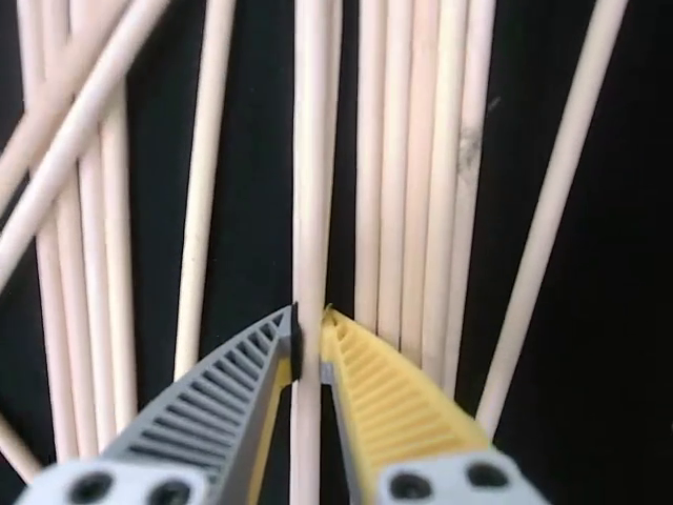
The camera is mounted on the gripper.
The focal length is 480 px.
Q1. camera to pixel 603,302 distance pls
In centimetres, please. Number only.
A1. 11.7

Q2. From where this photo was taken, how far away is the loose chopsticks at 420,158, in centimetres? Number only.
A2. 11.5

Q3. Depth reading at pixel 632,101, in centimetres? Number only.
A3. 10.3

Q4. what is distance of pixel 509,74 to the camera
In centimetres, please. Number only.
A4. 10.6

